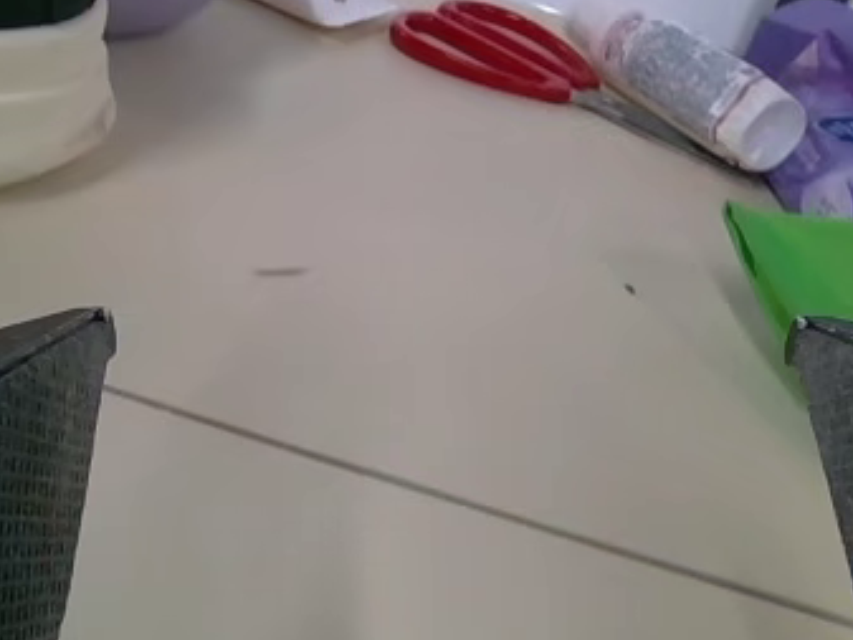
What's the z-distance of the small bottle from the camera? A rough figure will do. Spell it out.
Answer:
seventeen inches
